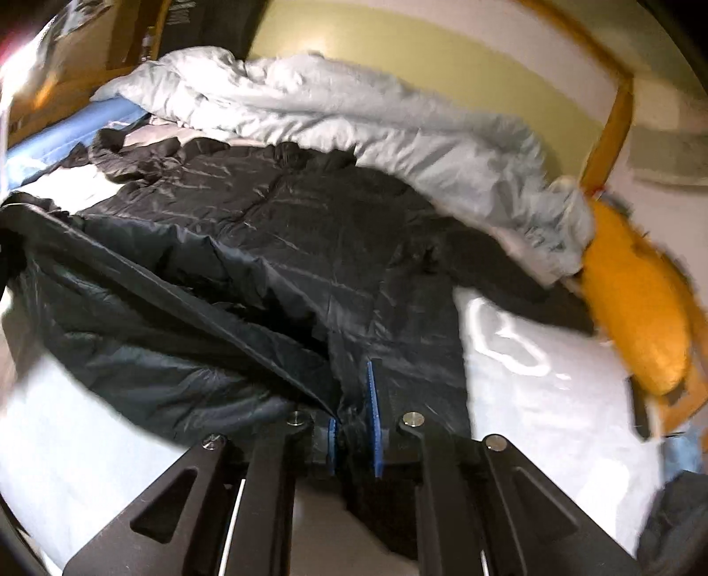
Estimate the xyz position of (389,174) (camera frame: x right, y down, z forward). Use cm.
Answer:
(7.6, -24.8, 51.5)

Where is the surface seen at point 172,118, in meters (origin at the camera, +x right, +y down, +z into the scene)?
(-0.585, -0.578, 0.598)

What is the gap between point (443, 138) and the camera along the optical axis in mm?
580

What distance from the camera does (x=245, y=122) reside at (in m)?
0.562

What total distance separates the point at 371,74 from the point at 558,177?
0.878 meters

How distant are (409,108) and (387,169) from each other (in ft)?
0.604

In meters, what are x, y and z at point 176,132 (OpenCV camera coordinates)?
(-0.522, -0.486, 0.572)

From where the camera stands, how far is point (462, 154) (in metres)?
0.570

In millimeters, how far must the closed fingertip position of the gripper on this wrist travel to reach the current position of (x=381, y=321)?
135

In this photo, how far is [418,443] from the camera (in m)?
0.069

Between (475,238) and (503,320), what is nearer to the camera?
(503,320)

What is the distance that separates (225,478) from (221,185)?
0.430 meters

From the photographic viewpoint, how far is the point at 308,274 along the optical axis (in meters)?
0.269

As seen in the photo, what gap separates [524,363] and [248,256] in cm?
33.6

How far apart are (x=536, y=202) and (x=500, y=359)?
602mm

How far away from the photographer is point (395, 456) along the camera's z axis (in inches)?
2.61

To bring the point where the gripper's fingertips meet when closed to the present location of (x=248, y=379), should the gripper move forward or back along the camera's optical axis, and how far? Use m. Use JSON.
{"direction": "forward", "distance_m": 0.044}

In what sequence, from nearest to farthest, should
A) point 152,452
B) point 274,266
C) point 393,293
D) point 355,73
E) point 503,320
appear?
point 152,452 < point 274,266 < point 393,293 < point 503,320 < point 355,73

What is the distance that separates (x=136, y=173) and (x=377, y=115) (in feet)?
1.805

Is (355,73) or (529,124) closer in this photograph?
(355,73)

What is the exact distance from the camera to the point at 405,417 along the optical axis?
80 millimetres

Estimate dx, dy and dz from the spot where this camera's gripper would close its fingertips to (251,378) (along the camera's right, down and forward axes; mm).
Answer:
(-71, 20, 45)

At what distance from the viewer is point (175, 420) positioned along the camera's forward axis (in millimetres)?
141

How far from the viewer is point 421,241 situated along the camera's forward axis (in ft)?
1.276

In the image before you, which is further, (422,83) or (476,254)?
(422,83)

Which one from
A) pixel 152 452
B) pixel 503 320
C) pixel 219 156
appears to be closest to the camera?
pixel 152 452

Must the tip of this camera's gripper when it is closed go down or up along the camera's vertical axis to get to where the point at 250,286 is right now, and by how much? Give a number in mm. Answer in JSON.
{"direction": "up", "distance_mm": 45}
